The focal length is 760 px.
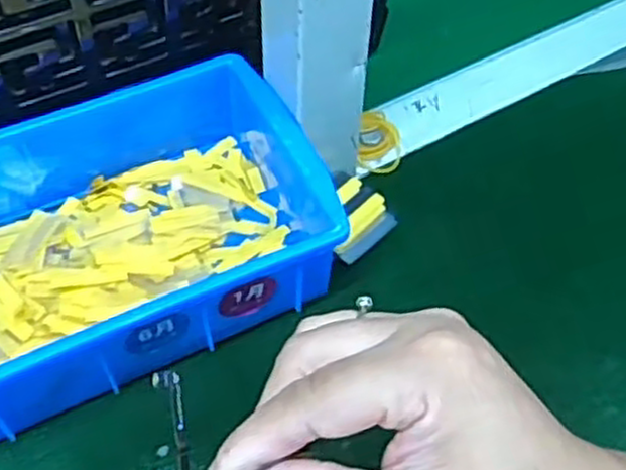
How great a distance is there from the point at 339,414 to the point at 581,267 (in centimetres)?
25.2

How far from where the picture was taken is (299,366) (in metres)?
0.234

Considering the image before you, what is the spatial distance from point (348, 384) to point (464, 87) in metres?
0.334

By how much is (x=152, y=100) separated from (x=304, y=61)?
0.107 meters

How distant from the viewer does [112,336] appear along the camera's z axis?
33.8 cm

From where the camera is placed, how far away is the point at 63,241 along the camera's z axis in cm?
40.2

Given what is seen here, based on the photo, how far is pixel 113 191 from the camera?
1.386 feet

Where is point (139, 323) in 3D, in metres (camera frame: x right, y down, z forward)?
(-0.075, 0.038, 0.340)

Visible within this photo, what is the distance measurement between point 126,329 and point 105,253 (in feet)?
0.223

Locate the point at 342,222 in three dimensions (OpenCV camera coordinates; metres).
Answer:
(0.014, -0.006, 0.352)

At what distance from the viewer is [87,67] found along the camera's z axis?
0.392 metres

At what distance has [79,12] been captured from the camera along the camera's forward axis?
0.354 m

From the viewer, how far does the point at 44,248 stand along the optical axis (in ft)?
1.309

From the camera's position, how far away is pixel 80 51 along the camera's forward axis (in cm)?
38.2

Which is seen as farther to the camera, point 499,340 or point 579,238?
point 579,238

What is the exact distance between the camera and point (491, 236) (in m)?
0.427

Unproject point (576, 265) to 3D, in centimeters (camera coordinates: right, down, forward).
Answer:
(14.6, 1.6, 42.1)

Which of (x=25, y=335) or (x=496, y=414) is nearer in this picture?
(x=496, y=414)

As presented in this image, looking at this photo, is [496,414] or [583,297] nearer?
[496,414]

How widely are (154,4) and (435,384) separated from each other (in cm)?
25.7

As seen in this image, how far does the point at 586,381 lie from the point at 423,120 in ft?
0.623

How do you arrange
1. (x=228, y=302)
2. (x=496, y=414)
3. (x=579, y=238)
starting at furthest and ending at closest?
1. (x=579, y=238)
2. (x=228, y=302)
3. (x=496, y=414)

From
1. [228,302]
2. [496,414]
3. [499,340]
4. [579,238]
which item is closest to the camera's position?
[496,414]
